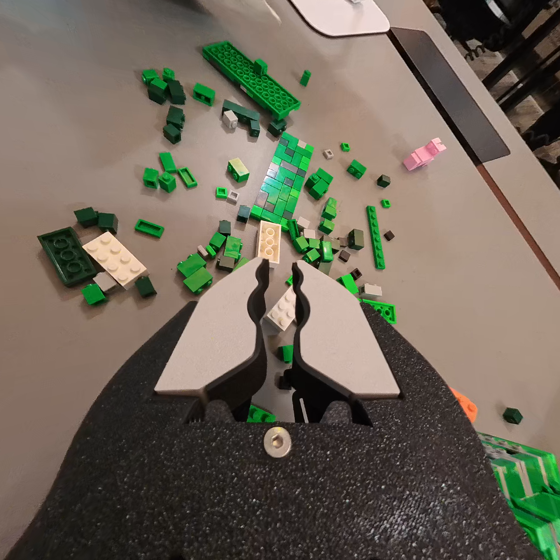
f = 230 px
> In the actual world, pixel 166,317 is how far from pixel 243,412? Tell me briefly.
Approximately 74 millimeters.
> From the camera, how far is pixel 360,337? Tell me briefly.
Maybe 79 millimeters.
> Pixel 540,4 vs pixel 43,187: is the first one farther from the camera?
Yep.
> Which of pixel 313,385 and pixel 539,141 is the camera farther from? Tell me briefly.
Farther: pixel 539,141
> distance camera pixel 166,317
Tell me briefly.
Estimated at 145 millimeters.
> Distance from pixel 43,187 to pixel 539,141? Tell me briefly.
Roughly 2341 millimeters in a straight line.
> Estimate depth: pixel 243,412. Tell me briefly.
Somewhere near 141 millimeters.
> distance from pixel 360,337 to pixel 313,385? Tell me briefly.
That's roughly 23 millimeters.
